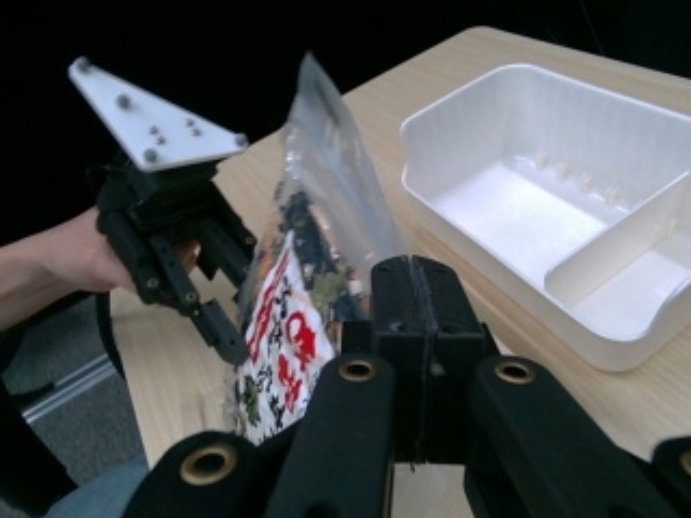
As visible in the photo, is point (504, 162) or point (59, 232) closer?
point (59, 232)

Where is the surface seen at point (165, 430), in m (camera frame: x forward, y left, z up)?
(0.345, 0.132, -0.126)

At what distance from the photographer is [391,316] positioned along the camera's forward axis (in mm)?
86

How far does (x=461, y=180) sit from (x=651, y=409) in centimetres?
23.9

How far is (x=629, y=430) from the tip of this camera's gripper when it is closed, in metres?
0.23

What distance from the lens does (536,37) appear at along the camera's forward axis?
1.38 metres

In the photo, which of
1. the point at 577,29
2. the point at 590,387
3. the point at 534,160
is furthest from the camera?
the point at 577,29

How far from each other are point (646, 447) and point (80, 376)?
1.42m

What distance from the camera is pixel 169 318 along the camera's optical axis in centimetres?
42.4

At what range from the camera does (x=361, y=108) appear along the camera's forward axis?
1.952ft

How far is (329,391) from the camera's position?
67 millimetres

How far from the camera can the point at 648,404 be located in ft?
0.87

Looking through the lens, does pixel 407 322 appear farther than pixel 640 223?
No

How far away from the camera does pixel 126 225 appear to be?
0.28m

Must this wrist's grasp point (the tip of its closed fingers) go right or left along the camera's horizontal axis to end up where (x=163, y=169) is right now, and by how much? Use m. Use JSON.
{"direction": "left", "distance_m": 0.116}

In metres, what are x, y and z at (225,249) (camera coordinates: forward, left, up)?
(0.304, 0.077, 0.006)

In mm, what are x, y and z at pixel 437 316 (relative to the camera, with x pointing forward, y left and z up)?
(86, -17, -11)

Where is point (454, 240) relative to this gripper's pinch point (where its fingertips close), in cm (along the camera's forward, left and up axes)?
(24.5, -7.1, 2.3)

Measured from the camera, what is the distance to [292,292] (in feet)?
0.57

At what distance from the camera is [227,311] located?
1.355 feet

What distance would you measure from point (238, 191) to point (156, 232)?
25.8 centimetres

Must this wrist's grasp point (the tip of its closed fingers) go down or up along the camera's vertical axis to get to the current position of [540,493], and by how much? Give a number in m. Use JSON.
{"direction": "down", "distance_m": 0.018}

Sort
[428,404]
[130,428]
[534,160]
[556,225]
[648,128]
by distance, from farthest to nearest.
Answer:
[130,428]
[534,160]
[556,225]
[648,128]
[428,404]

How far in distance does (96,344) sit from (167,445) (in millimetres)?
1203

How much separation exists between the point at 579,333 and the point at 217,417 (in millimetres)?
251

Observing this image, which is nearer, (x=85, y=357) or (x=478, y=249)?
(x=478, y=249)
